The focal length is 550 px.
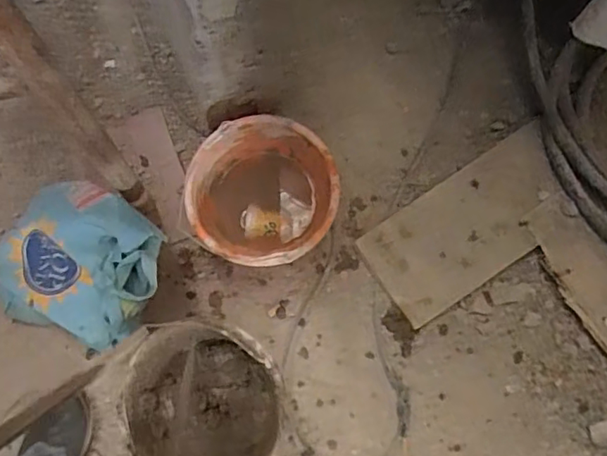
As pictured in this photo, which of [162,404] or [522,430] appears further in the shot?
[522,430]

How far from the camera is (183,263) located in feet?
3.33

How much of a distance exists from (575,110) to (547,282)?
36.1 cm

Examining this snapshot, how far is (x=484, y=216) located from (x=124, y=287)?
66.4 cm

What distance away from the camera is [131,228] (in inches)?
33.78

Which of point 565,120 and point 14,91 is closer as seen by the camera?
point 14,91

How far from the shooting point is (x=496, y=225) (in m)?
1.06

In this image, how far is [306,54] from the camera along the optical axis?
118.3 centimetres

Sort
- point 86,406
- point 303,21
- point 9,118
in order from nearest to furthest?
point 86,406 < point 9,118 < point 303,21

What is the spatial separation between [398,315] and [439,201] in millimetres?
227

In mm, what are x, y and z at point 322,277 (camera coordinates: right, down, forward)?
(33, 90, 1033)

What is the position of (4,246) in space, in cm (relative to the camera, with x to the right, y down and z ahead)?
(-53.9, 3.3, 95.9)

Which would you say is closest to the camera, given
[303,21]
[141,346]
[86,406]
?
[141,346]

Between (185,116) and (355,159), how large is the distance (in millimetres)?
353

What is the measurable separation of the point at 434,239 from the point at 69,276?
0.65 metres

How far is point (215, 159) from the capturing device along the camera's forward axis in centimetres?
94.9

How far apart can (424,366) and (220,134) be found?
21.20 inches

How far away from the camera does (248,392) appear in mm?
932

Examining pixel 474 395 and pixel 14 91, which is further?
pixel 474 395

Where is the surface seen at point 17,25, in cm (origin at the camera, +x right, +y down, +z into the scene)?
(-27.4, -19.4, 49.9)

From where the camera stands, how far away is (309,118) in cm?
113.7

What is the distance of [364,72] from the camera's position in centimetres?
119.5

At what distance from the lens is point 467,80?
1.19 metres
